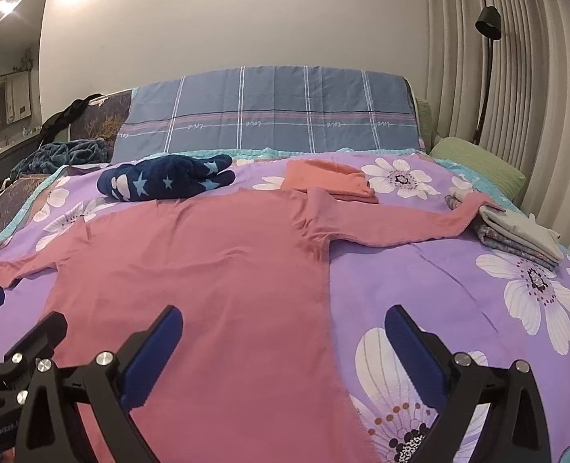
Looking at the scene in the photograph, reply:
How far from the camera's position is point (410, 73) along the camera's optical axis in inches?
46.83

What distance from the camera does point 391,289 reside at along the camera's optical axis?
25.9cm

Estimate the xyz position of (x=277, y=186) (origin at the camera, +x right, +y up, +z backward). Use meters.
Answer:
(-0.016, 0.097, -0.520)

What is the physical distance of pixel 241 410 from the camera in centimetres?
16.0

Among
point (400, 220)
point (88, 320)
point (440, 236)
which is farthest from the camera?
point (400, 220)

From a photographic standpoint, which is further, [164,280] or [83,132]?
[83,132]

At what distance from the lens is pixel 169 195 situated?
46.0cm

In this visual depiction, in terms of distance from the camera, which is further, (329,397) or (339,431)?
(329,397)

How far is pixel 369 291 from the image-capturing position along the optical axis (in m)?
0.26

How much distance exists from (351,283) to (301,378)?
12.7cm

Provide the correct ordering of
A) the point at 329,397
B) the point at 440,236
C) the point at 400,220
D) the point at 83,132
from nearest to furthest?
the point at 329,397 < the point at 440,236 < the point at 400,220 < the point at 83,132

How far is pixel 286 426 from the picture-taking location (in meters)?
0.15

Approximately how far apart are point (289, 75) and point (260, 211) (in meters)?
0.95

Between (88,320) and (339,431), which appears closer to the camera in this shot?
(339,431)

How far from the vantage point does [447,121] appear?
114.8 centimetres

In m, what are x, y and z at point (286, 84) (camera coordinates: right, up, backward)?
(0.007, 0.698, -1.030)

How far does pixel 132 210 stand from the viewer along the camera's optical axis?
428 millimetres

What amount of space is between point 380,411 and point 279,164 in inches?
26.35

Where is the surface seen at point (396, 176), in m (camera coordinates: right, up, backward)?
(0.337, 0.169, -0.683)

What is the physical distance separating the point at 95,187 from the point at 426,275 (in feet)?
2.84

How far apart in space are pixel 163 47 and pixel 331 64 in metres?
0.97

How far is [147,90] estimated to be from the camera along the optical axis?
98.0cm

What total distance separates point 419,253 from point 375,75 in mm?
1188
